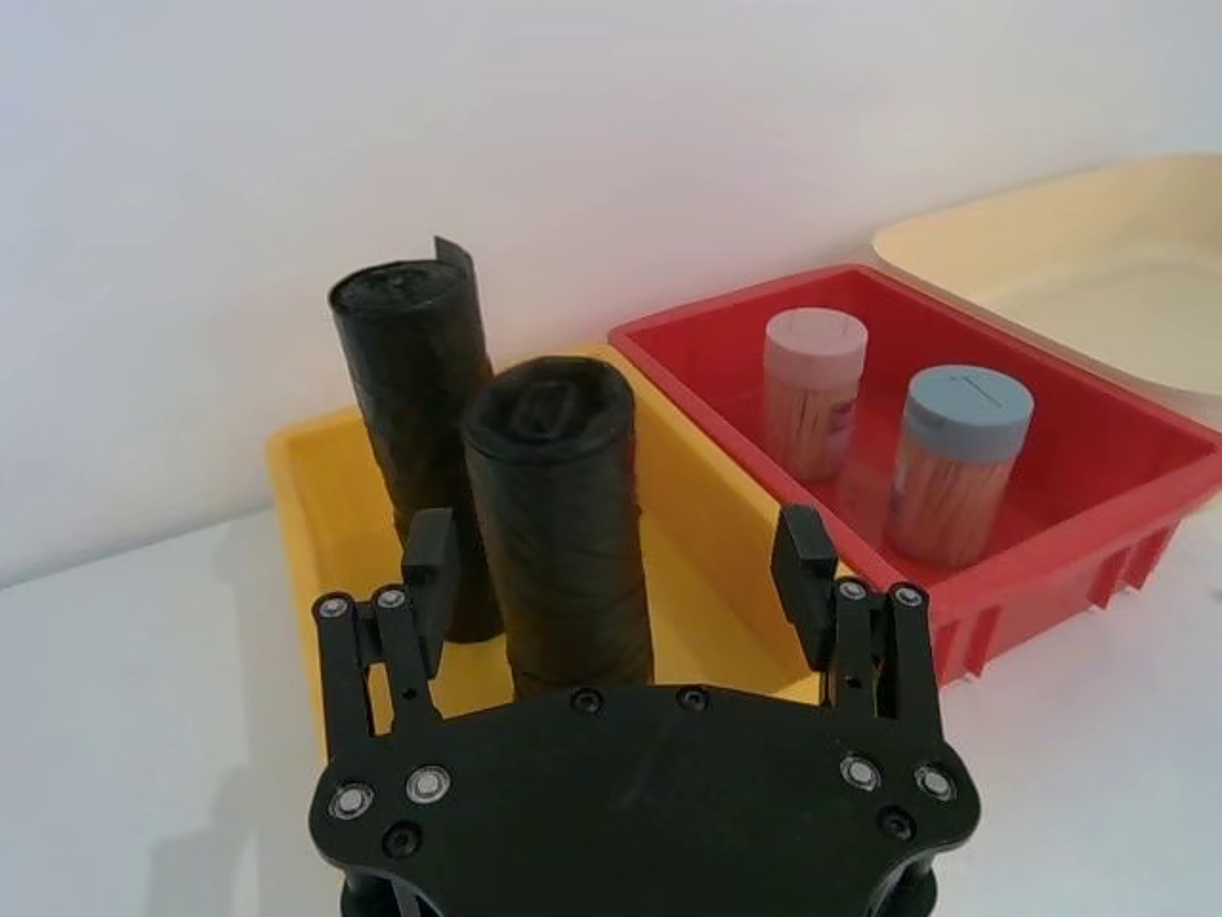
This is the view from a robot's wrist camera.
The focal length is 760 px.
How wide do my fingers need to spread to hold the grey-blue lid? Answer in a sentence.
A gripper closing on the grey-blue lid needs an opening of about 4.6cm.

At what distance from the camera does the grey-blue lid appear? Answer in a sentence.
Looking through the camera, the grey-blue lid is about 30.3cm away.

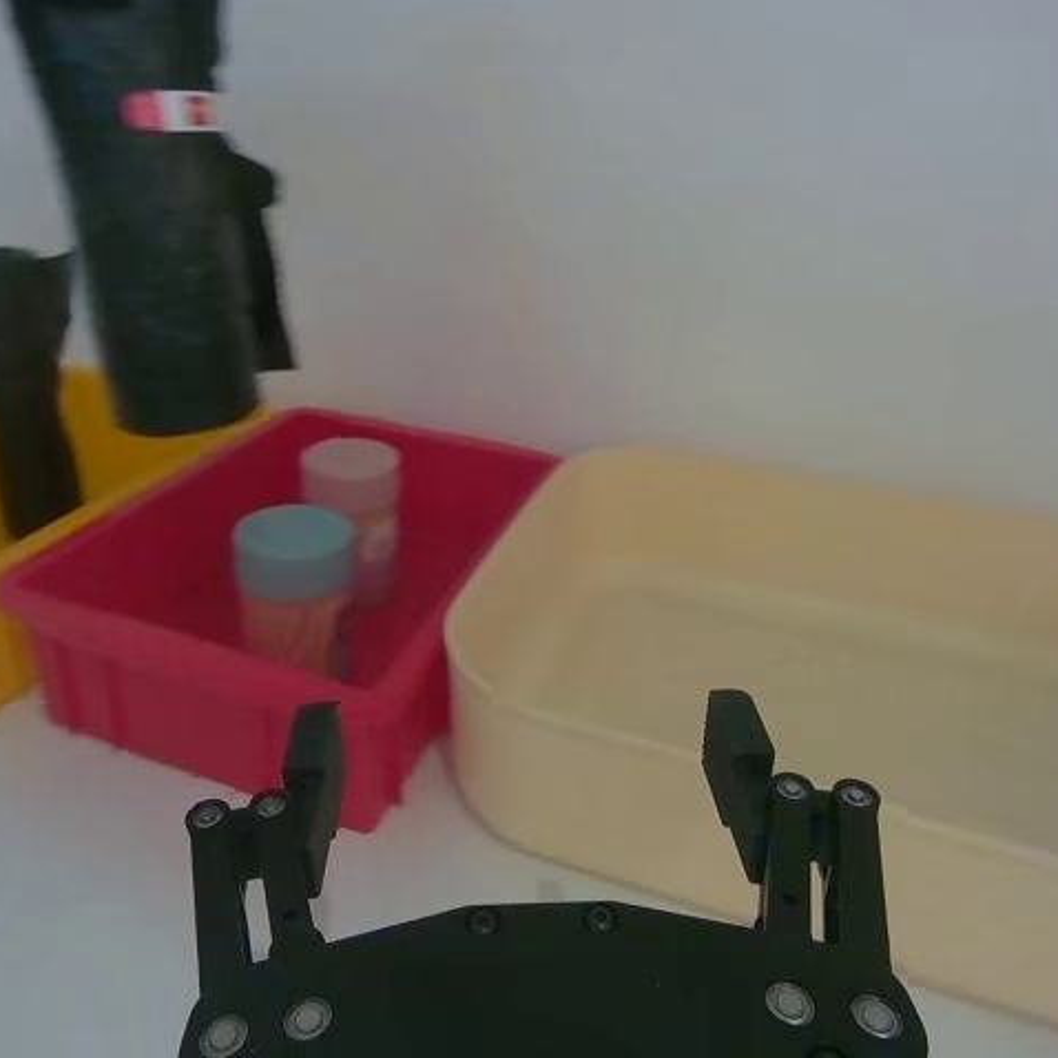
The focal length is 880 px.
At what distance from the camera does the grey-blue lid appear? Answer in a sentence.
Looking through the camera, the grey-blue lid is about 34.6cm away.

